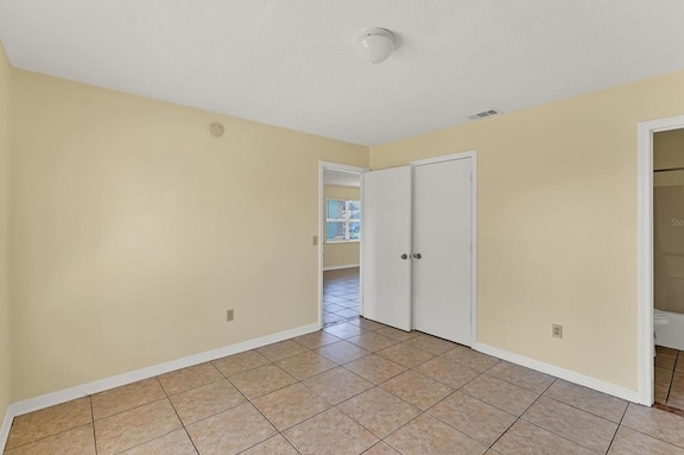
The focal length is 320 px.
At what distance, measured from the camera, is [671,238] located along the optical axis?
375cm

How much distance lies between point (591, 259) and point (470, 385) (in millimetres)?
1443

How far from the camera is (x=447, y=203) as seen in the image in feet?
12.0

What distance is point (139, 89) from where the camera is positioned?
254 centimetres

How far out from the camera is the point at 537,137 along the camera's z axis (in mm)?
2948

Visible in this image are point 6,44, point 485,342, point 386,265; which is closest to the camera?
point 6,44

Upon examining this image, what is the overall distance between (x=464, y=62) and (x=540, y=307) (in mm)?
2233

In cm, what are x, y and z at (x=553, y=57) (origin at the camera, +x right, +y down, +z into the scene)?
(137, -110, 208)

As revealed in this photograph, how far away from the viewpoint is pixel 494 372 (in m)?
2.94

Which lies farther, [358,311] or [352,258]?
[352,258]

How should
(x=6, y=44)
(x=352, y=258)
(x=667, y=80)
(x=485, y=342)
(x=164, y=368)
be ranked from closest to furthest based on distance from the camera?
1. (x=6, y=44)
2. (x=667, y=80)
3. (x=164, y=368)
4. (x=485, y=342)
5. (x=352, y=258)

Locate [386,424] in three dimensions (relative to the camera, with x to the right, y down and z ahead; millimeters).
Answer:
(297, 1331, 2181)

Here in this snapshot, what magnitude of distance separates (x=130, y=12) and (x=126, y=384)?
2.72 metres

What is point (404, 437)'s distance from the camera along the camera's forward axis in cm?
206

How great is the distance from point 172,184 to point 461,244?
299 cm

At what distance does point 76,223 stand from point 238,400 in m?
1.84

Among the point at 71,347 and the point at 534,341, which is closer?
the point at 71,347

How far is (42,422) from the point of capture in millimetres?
2126

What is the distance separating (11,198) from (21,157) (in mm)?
305

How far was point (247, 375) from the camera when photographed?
283cm

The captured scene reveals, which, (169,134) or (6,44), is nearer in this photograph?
(6,44)

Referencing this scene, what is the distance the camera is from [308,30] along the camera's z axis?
1.77 meters

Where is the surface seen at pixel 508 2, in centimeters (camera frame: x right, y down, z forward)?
(81, -110, 156)
